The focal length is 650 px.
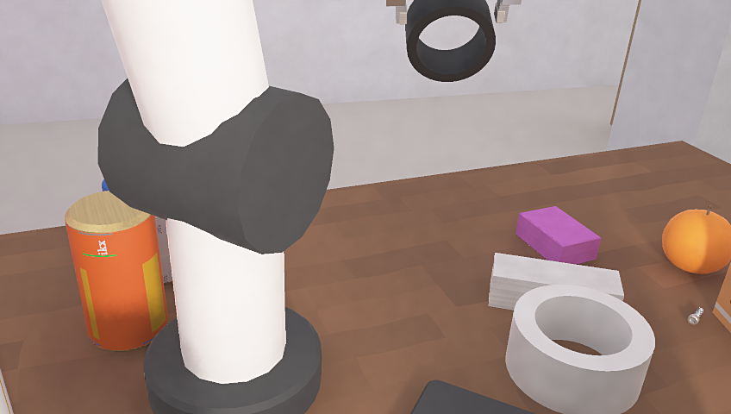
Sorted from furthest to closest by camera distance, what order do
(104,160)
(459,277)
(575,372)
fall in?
(459,277)
(575,372)
(104,160)

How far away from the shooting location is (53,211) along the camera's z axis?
8.113 feet

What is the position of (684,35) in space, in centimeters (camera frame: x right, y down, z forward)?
(100.3, -53.7, 203.1)

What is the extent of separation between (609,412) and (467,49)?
43.5 cm

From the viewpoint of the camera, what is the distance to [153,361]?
18.96 inches

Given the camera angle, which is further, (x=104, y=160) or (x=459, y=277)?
(x=459, y=277)

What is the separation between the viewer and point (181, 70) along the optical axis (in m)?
0.341

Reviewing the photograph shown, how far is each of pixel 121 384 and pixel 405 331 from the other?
0.786ft

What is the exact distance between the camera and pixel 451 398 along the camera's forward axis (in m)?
0.492

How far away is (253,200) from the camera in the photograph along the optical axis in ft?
1.221

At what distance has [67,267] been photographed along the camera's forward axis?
2.118 feet

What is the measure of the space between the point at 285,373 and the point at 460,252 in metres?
0.287

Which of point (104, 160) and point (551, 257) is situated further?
point (551, 257)

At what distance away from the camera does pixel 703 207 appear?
82.0 cm

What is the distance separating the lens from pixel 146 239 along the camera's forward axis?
1.669 feet

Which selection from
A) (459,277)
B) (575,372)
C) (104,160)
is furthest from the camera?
(459,277)

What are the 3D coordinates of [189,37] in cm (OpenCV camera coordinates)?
(-9.0, -8.7, 33.1)

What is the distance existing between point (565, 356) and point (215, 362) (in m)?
0.257

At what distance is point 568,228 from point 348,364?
0.301m

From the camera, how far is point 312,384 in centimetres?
48.4

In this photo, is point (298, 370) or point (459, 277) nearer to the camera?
point (298, 370)

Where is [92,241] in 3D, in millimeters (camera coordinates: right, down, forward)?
(-205, 26, 486)

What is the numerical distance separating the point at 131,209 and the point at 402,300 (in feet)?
0.860
